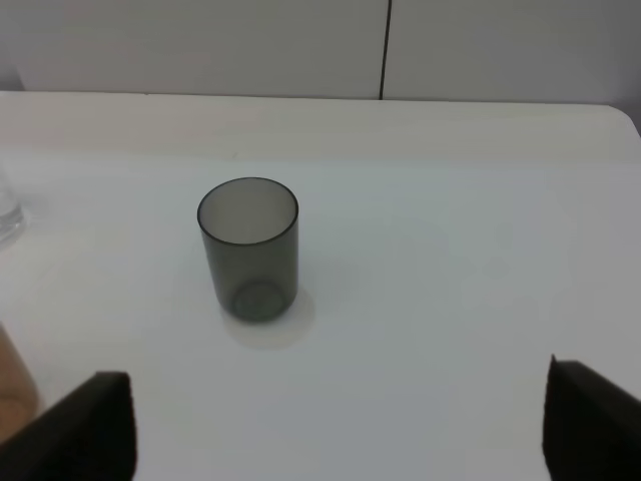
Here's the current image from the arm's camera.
The point at <541, 273> sits 51.0 cm from the camera.
Measured point to point, the point at <175, 125> and the point at <290, 448> are 40.2 cm apart.
As the crow flies, the point at <462, 199> to the point at <541, 273> is 10.7 cm.
Comparing the point at <608, 92> with the point at <290, 448>, the object at greater depth is the point at <608, 92>.
The photo places the point at <194, 86> at a depth of 73.8 cm.
Seen from the camera, the point at <542, 340> lies at a depth of 46.1 cm.
Depth comparison of the point at <175, 125> and the point at <462, 199>: the farther is the point at <175, 125>.
